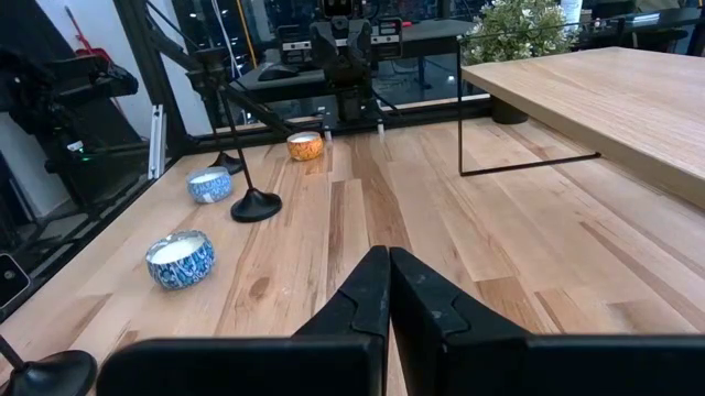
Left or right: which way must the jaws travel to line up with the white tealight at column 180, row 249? Left
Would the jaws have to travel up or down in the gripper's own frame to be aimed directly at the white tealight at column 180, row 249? Down
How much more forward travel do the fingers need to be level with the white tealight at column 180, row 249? 0.220 meters
